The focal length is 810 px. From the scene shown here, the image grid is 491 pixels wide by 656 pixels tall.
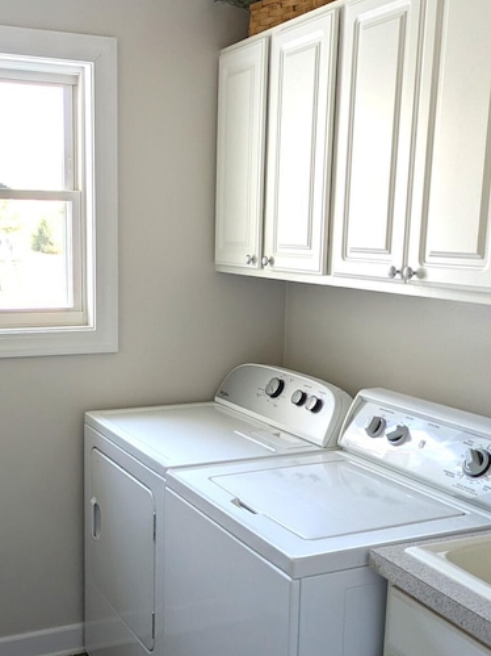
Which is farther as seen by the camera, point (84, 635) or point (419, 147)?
point (84, 635)

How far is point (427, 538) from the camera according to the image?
1788 millimetres

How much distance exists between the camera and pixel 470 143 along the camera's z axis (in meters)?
1.90

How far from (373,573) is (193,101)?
6.23ft

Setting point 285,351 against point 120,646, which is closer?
point 120,646

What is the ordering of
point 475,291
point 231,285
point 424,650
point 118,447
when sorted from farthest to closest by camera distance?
1. point 231,285
2. point 118,447
3. point 475,291
4. point 424,650

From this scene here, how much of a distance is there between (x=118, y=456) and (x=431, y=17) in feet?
5.05

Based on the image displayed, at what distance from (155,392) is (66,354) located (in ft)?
1.25

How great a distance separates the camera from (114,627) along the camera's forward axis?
2.65 meters

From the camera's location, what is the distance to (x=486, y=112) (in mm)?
1858

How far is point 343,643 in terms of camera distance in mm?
1696

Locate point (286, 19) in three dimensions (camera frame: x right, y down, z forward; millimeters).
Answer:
(123, -951, 2590)

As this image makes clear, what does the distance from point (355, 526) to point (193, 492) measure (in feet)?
1.47

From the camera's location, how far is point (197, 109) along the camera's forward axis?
2.99m

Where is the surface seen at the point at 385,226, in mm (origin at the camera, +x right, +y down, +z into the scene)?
(365, -263, 2184)

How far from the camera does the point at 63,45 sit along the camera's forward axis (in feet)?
8.97

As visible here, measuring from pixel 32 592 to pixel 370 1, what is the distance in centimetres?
224

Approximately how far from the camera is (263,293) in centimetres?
322

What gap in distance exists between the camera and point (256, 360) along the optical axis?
3.22 m

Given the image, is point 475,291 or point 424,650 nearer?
point 424,650

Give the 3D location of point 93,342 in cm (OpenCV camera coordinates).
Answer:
(-55, 5, 290)

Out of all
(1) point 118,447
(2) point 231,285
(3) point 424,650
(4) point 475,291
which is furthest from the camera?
(2) point 231,285

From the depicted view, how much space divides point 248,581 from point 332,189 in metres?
1.18
